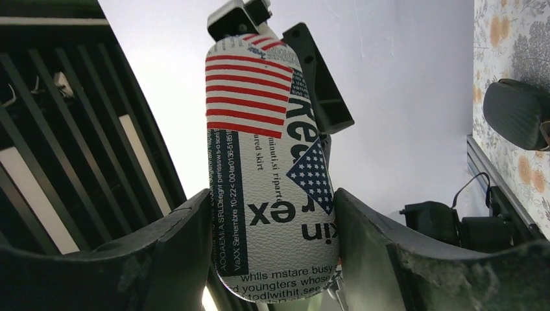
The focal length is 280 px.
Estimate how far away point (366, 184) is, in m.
0.788
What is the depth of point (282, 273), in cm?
12.3
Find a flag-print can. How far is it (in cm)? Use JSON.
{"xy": [275, 249], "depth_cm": 12.4}
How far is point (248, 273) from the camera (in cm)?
12.1
